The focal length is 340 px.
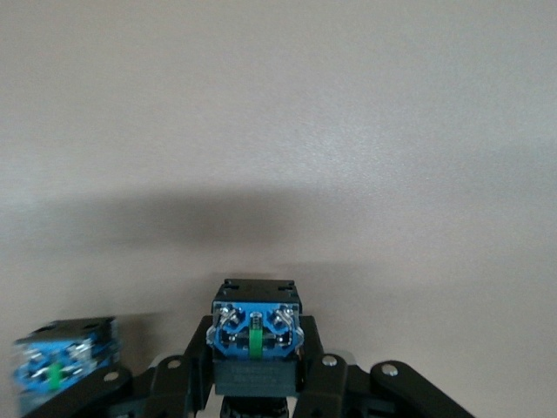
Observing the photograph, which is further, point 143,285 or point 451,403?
point 143,285

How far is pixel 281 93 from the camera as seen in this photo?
17.1 centimetres

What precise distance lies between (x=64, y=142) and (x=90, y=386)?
12.1 cm

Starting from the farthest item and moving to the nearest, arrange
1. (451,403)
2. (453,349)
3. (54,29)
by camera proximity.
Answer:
(453,349) > (54,29) > (451,403)

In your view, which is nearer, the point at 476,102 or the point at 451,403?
the point at 451,403

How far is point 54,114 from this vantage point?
167 millimetres

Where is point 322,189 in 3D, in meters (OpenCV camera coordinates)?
(0.022, -0.011, 0.175)

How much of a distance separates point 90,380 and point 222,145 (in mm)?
113

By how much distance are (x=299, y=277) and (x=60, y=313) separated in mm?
127

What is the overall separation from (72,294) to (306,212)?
0.130 m

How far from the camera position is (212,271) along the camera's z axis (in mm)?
177

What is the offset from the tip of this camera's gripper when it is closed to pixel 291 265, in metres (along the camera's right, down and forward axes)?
(0.016, -0.031, 0.014)

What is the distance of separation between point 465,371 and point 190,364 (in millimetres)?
156

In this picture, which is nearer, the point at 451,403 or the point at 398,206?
the point at 451,403

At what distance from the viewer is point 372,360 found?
0.184 meters

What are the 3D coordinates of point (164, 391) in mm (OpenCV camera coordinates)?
(-33, 52, 96)

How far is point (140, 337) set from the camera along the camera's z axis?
17.8 centimetres

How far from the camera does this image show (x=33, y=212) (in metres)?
0.170

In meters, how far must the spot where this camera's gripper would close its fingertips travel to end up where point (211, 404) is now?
0.057

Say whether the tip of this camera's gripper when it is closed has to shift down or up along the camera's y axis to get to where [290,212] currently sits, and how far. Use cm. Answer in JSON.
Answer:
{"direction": "up", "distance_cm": 5.8}

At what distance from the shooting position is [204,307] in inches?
7.02

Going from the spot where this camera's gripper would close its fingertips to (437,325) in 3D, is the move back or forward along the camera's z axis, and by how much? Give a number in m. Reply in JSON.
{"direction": "forward", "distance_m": 0.020}

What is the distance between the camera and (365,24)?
169mm

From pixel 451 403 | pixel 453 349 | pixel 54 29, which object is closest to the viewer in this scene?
pixel 451 403

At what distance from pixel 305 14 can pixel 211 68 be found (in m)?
0.054

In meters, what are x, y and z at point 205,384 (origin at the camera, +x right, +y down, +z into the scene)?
(-0.029, 0.068, 0.130)

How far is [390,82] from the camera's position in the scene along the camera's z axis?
0.565 ft
